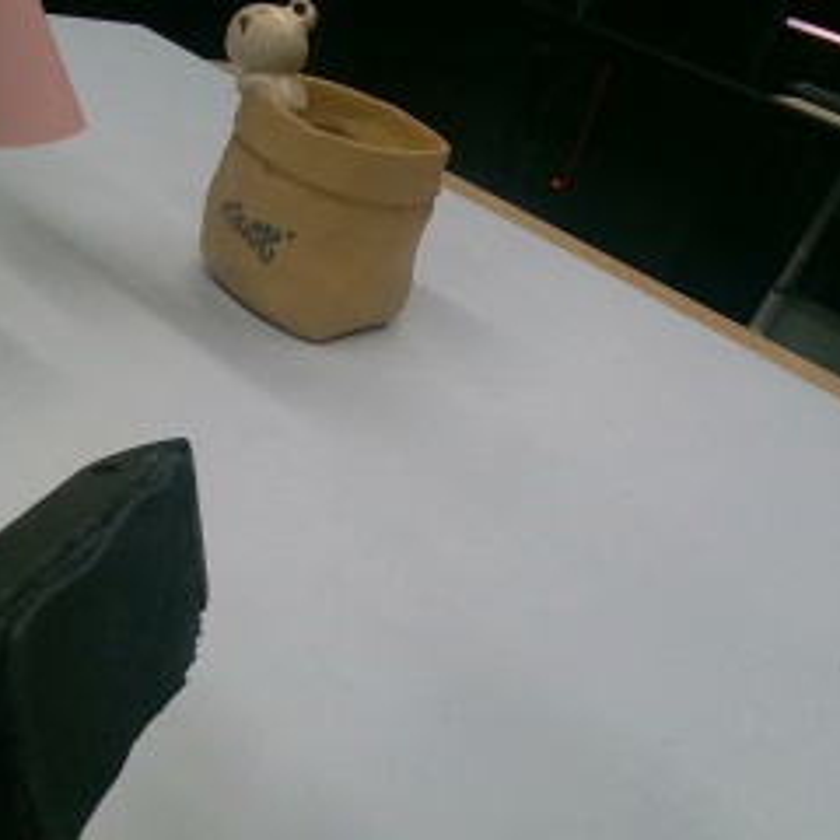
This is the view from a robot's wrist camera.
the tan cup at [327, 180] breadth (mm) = 78
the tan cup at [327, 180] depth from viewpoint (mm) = 253
